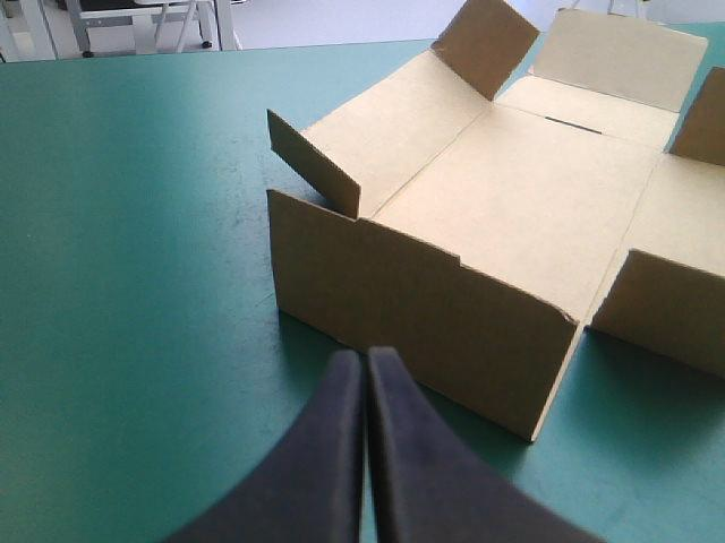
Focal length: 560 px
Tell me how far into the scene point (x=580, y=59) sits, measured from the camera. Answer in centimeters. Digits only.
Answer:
60.1
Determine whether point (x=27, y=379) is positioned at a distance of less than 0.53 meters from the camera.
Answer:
yes
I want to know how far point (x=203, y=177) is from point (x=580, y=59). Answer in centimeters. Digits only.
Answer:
41.1
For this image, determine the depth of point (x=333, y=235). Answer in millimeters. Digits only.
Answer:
306
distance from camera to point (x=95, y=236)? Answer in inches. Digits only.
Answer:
17.2
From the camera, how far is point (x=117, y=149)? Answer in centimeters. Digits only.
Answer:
53.8
